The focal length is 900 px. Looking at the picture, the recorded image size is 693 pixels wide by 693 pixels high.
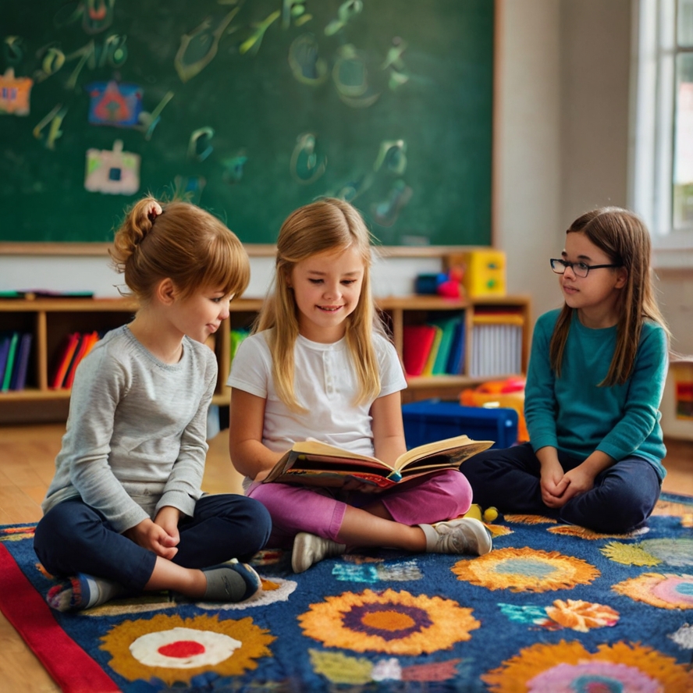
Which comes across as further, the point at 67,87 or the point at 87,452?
the point at 67,87

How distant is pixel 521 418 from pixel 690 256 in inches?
34.3

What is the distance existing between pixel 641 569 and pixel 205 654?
0.75 m

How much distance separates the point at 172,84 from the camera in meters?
3.24

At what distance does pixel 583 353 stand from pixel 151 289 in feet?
3.22

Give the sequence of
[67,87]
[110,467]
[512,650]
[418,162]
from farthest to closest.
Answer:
[418,162] > [67,87] > [110,467] > [512,650]

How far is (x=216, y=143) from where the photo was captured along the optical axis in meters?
3.34

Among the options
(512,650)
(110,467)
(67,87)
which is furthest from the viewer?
(67,87)

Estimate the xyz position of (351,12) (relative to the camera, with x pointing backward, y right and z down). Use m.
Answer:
(-3.53, 0.02, -1.31)

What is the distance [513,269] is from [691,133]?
0.93 meters

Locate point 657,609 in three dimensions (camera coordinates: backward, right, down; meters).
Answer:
(-1.25, 0.43, 0.36)

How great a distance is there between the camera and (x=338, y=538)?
1.51 m

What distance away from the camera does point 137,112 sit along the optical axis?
3191 millimetres

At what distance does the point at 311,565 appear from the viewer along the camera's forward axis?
1.45 metres

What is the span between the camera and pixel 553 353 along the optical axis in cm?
195

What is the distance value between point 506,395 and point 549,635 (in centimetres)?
178

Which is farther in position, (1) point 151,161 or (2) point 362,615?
(1) point 151,161

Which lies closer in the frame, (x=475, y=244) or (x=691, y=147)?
(x=691, y=147)

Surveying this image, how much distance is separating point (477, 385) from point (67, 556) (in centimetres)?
257

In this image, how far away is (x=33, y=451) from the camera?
2.62 m

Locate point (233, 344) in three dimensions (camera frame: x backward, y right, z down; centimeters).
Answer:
(-318, -40, -1)

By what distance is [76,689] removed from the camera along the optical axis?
989 millimetres

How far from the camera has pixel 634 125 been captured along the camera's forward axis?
338cm
